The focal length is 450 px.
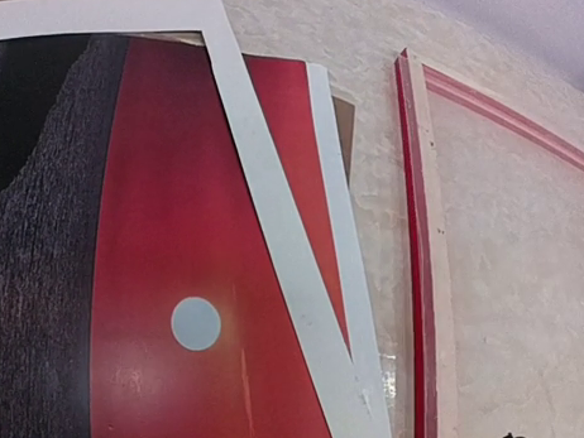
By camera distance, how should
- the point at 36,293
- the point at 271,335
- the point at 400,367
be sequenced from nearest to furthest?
the point at 36,293 < the point at 271,335 < the point at 400,367

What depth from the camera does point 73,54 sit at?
258 millimetres

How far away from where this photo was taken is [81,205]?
0.213m

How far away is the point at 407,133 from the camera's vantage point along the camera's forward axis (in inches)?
12.82

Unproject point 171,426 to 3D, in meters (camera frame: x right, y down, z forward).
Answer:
(-0.054, 0.090, 0.177)

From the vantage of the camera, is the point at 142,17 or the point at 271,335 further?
the point at 142,17

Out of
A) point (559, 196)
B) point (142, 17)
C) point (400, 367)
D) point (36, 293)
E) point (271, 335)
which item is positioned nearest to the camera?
point (36, 293)

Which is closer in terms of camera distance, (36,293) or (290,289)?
(36,293)

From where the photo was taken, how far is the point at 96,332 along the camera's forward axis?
0.186 meters

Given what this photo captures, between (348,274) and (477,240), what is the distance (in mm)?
124

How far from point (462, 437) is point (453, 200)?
17.3 centimetres

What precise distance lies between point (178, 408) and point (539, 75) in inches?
23.45

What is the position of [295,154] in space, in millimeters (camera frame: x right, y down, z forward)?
(2, -40, 278)

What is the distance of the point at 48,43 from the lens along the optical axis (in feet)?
0.837

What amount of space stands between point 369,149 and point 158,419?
226 millimetres

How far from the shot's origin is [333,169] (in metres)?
0.284

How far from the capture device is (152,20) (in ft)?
0.974

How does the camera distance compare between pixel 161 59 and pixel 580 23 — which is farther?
pixel 580 23

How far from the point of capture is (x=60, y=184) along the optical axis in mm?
213

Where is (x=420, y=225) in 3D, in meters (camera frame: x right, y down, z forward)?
(0.081, 0.003, 0.276)

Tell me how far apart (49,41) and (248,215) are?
0.185 meters

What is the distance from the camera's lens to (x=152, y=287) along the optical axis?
20.6 centimetres

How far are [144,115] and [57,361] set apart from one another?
0.490 ft
